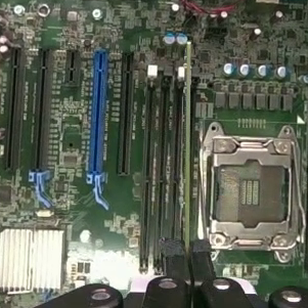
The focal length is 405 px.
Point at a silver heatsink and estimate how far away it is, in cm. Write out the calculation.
Position in the image: (32, 258)
Edges: (31, 229), (31, 292)
Size in pixels = 292 - 229 = 63 px
Real size ~ 4.4 cm
Distance from the camera = focal length * real size / size in pixels = 405 * 4.4 / 63 = 28.3 cm
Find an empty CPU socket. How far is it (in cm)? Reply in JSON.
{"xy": [249, 188], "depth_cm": 30.1}
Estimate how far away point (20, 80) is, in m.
0.292
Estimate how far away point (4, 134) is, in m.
0.290
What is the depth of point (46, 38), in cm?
30.2
